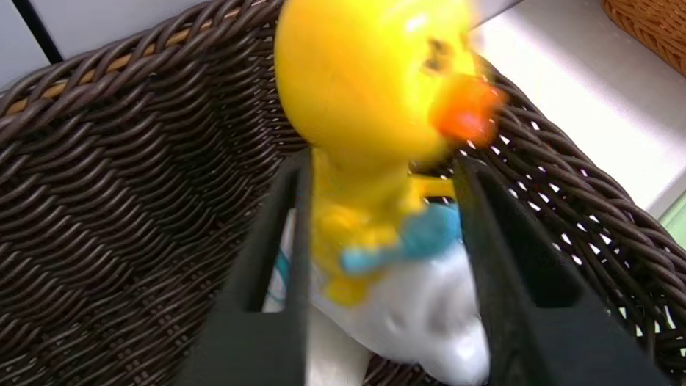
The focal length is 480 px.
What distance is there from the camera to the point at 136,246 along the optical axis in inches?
8.00

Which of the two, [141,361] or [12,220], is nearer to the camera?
[12,220]

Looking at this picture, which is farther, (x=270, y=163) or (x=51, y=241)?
(x=270, y=163)

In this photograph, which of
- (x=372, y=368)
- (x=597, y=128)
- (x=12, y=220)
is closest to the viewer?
(x=12, y=220)

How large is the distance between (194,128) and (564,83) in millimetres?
255

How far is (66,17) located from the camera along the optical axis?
137 mm

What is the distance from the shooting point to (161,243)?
21.3cm

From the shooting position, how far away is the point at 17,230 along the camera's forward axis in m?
0.162

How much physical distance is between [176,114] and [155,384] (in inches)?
4.36

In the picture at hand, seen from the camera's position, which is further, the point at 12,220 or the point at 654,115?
the point at 654,115

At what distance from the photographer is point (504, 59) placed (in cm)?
32.8

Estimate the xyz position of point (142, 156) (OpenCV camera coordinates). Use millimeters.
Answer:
(-74, -14, 176)

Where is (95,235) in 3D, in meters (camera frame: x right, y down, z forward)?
(-0.097, 0.017, 0.186)

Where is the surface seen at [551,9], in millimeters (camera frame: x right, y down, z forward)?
(161, -141, 358)

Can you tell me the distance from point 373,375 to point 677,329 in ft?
0.362

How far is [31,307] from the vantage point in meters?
0.187

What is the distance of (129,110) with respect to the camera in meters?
0.160

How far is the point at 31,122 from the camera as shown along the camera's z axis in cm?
14.0

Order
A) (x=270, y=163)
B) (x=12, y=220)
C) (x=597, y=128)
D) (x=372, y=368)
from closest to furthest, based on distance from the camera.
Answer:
(x=12, y=220), (x=372, y=368), (x=270, y=163), (x=597, y=128)

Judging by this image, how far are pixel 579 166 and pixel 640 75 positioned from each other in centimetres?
23.0

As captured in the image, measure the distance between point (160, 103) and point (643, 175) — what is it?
273mm

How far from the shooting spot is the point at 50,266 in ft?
0.593

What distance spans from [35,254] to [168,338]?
6.3 cm
